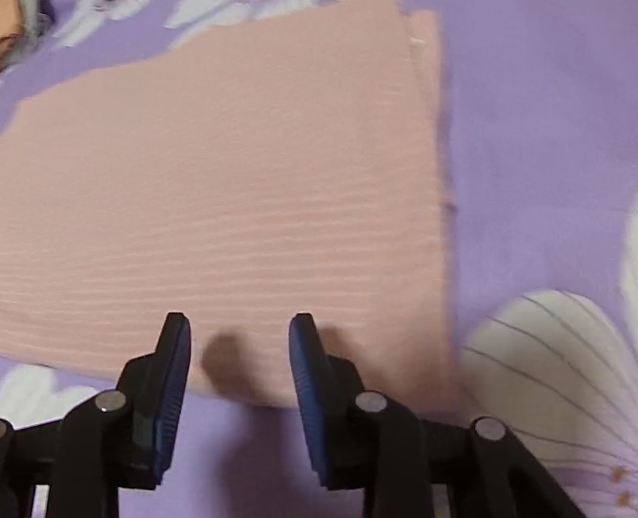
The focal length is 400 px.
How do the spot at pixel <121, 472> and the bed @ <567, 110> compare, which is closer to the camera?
spot at pixel <121, 472>
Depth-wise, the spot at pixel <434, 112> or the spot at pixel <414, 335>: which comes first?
spot at pixel <414, 335>
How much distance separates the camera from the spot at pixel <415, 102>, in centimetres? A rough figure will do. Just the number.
18
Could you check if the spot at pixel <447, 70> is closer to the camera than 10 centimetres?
No.
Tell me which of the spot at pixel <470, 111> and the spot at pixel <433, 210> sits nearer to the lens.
spot at pixel <433, 210>
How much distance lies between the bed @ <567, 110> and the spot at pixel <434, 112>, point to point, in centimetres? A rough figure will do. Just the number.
7
